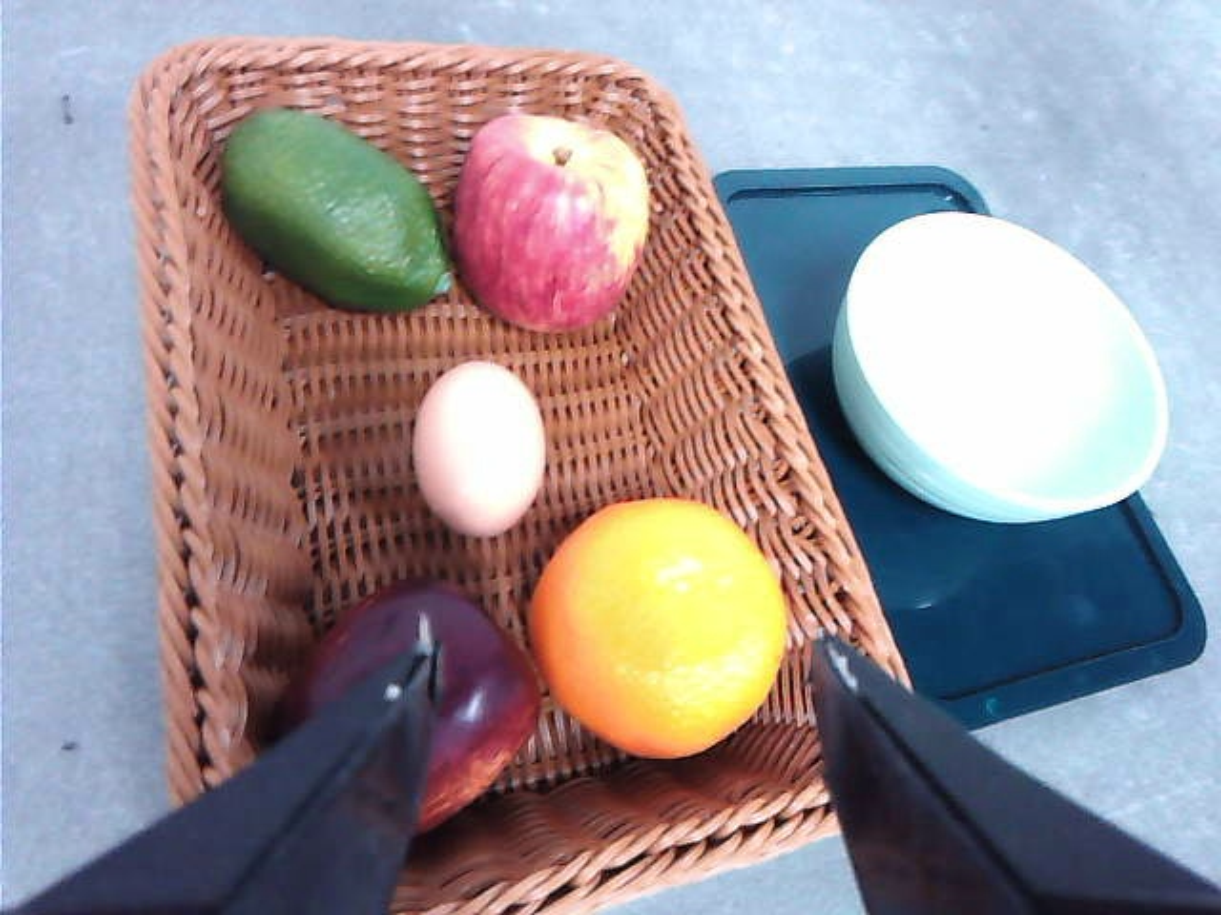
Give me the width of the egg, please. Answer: 0.042 m
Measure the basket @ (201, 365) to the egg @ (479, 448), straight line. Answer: 0.084 m
